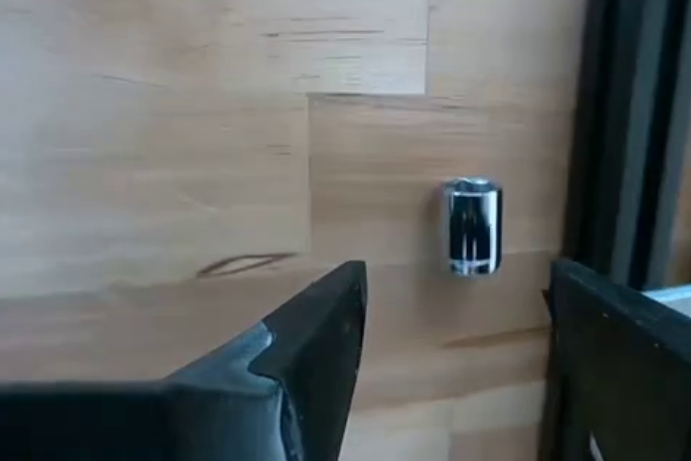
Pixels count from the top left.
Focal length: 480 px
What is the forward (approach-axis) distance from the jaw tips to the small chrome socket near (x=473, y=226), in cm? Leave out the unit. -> 1.6
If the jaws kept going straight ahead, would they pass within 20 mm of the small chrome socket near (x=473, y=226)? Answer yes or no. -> yes
